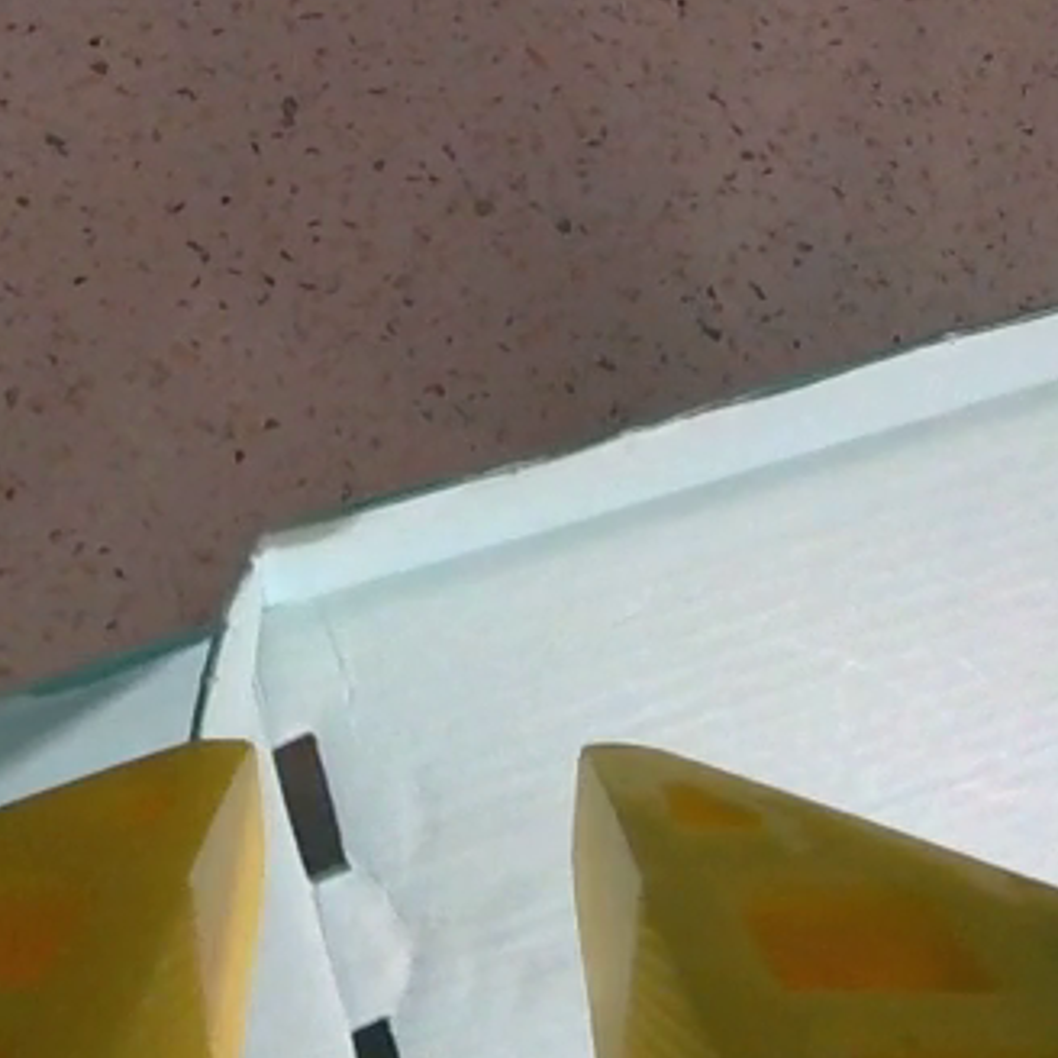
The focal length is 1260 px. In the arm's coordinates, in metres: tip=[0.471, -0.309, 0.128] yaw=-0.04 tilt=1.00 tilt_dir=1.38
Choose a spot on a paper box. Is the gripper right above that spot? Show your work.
Paper box: pixel (846, 566)
Going straight down, the gripper lands at: (299, 891)
Offset right in the picture ≈ 0.062 m
Offset up in the picture ≈ 0.036 m
Picture right, in the arm's axes = (cos(yaw), sin(yaw)) = (cos(-0.04), sin(-0.04)) = (0.999, -0.040)
Picture up, in the arm's axes = (-sin(yaw), cos(yaw)) = (0.040, 0.999)
Move = offset right × picture right + offset up × picture up = 0.062 × (0.999, -0.040) + 0.036 × (0.040, 0.999) = (0.063, 0.033) m
Target = tip + move = (0.471, -0.309) + (0.063, 0.033) = (0.534, -0.276) m
Length of the move = √(0.063² + 0.033²) = 0.071 m
Lined up (within 0.02 m)? 0.071 ≥ 0.02, so no
